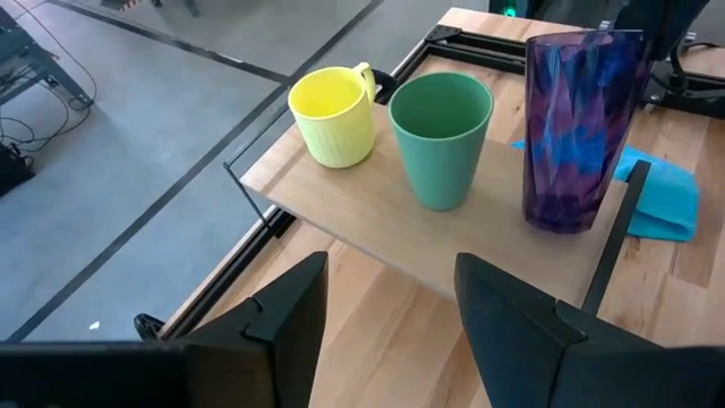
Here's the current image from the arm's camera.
Operator: Is the yellow mug at (x=333, y=94) further left than the gripper is? Reply YES or NO.
Robot: YES
Operator: how far do I still have to push forward to be even with the yellow mug at (x=333, y=94)
Robot: approximately 35.6 cm
Operator: alignment move for the green cup at (x=442, y=103)?
Robot: right 6.2 cm / up 2.9 cm
Operator: As the gripper's camera sees it, which way, up or down, to aim at the yellow mug at (x=333, y=94)?
Robot: up
Operator: Tell me the along-axis distance from the gripper's tips to the green cup at (x=442, y=103).
Robot: approximately 26.1 cm
